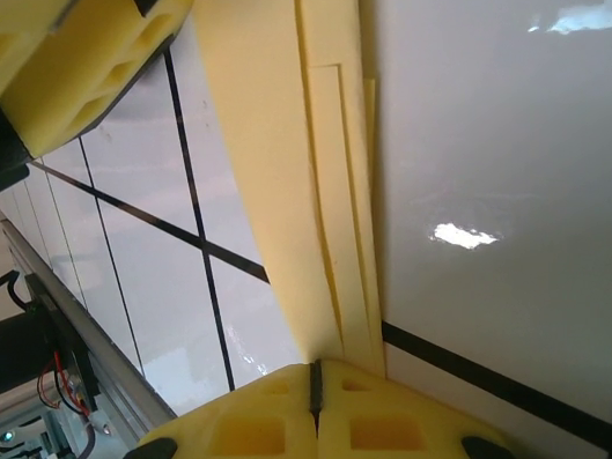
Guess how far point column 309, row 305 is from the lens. Roughly 8.9 centimetres
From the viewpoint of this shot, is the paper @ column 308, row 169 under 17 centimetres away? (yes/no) Yes
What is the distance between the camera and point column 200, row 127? Roughly 10.6 centimetres
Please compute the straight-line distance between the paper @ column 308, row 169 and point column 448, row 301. Roughly 3.0 centimetres
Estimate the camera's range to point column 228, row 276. Roughly 12.0 centimetres
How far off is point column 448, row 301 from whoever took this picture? Roughly 6.6 centimetres
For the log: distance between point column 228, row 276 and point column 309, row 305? Roughly 3.8 centimetres
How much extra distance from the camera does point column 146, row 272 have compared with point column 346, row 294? Roughly 9.5 centimetres
